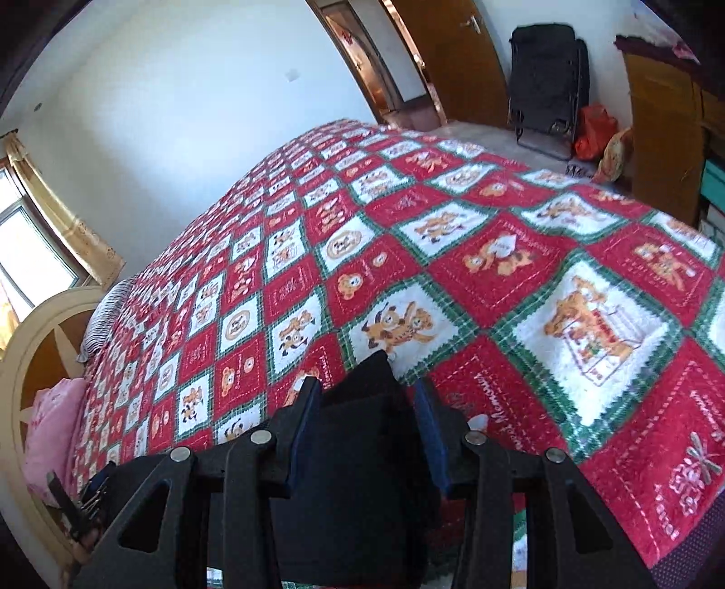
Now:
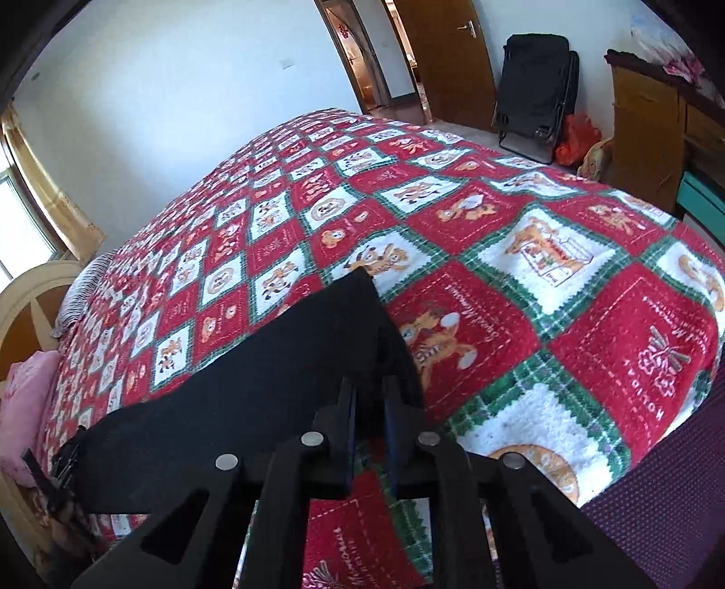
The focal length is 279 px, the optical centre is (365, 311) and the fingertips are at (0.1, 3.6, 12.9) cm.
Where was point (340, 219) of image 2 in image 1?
[357, 260]
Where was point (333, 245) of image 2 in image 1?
[350, 296]
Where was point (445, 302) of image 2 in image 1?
[473, 398]
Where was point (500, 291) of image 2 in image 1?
[536, 394]
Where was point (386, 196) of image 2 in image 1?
[405, 232]
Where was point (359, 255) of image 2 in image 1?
[378, 315]
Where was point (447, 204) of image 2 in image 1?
[475, 246]
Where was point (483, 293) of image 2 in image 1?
[516, 391]
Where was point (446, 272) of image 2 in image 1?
[475, 353]
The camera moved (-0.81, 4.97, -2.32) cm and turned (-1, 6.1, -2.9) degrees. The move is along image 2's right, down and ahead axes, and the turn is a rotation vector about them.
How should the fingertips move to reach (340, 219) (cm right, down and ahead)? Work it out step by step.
Match in image 1: (357, 260)
Lens distortion: too large to triangulate
Depth ~ 33.5 cm
Right of the camera ~ -3.1 cm
Down from the camera ~ -11.5 cm
From the fingertips = (right, down, depth) - fingertips = (-3.1, -11.5, 33.5) - (0.1, 3.6, 12.9) = (-3.2, -15.1, 20.6) cm
Between the fingers? no
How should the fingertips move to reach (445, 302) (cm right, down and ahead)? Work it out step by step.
Match in image 1: (473, 398)
Lens distortion: too large to triangulate
Depth ~ 15.9 cm
Right of the camera = (x - centre x) * depth / focal length = (445 - 365) * 15.9 / 279 = 4.6 cm
Down from the camera = (y - centre y) * depth / focal length = (302 - 311) * 15.9 / 279 = -0.5 cm
From the fingertips = (right, down, depth) - fingertips = (4.6, -0.5, 15.9) - (0.1, 3.6, 12.9) = (4.5, -4.1, 3.0) cm
Between the fingers? no
